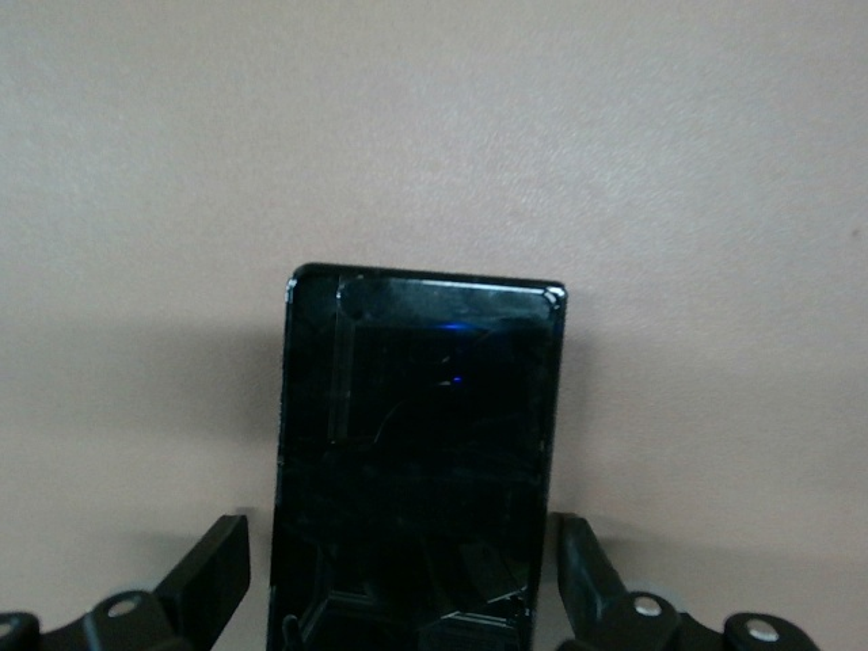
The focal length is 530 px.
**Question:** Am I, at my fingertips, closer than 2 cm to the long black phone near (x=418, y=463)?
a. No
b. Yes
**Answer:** a. No

